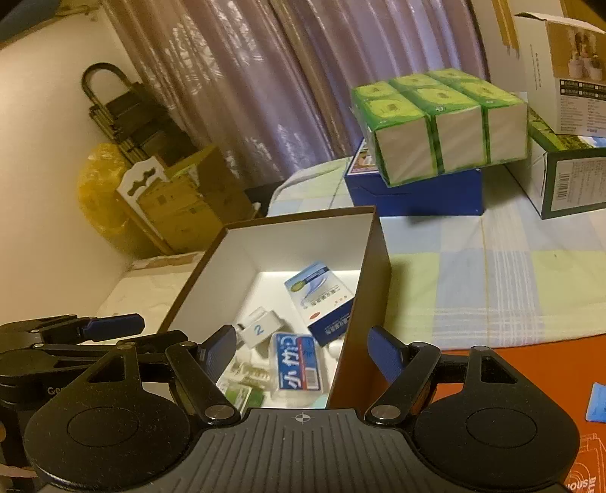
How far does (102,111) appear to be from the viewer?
116.0 cm

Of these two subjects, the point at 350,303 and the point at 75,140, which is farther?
the point at 75,140

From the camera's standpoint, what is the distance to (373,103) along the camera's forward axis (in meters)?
0.392

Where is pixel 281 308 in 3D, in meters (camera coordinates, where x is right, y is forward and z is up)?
(-0.034, 0.430, -0.073)

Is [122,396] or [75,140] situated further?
[75,140]

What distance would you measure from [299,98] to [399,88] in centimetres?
110.3

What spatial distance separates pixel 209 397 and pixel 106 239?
1653mm

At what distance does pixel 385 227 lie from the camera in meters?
0.464

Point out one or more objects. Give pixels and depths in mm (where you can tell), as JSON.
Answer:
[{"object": "blue-labelled clear case", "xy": [297, 362]}, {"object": "checked cloth", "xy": [492, 273], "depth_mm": 319}, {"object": "small green packet", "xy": [248, 396], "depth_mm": 309}, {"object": "orange mat", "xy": [530, 371], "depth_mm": 219}]

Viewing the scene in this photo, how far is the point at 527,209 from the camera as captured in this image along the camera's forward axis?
1.158 ft

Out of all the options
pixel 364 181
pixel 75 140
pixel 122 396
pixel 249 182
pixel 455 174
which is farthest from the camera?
pixel 249 182

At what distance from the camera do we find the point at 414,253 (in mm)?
402

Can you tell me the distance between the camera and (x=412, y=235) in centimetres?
42.8

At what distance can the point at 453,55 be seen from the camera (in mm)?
920

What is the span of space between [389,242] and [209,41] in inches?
58.66

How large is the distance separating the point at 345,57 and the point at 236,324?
128.8 cm

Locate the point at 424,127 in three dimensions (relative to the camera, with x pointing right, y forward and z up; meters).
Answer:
(0.155, 0.311, 0.171)

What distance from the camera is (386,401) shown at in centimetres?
6.1
